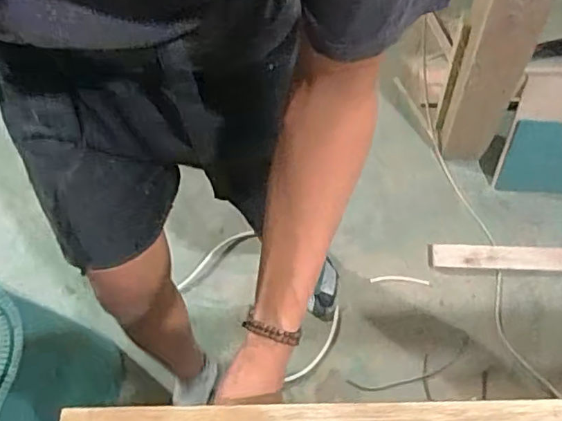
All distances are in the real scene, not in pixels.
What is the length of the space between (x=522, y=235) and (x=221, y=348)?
2.576 feet

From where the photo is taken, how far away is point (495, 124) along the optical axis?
125.8 centimetres

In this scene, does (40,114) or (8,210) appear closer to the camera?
(40,114)

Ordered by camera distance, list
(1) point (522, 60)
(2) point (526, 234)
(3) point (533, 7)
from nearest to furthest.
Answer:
(3) point (533, 7), (1) point (522, 60), (2) point (526, 234)

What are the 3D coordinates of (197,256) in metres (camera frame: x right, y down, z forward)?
(-0.204, 0.115, 1.384)

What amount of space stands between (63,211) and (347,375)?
0.789m

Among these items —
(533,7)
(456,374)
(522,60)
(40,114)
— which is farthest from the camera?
(456,374)

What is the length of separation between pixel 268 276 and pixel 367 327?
2.891 feet

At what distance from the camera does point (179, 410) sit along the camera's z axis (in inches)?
16.17

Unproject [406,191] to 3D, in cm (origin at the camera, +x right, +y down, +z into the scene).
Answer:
(32.5, -4.8, 140.3)

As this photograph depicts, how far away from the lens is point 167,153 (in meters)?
0.680

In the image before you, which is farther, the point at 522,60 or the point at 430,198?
the point at 430,198

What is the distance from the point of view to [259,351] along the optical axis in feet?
1.445

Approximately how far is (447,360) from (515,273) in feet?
0.895

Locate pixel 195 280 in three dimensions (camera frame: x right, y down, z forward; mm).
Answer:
(-204, 169, 1356)

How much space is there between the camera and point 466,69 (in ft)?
3.685

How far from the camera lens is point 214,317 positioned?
4.354ft

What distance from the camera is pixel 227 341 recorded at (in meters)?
1.306

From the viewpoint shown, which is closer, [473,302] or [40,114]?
[40,114]

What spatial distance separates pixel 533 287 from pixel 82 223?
1.038 metres

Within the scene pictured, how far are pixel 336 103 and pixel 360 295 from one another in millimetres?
953

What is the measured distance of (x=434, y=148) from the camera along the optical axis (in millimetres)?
1455

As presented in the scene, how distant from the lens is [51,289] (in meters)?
1.411
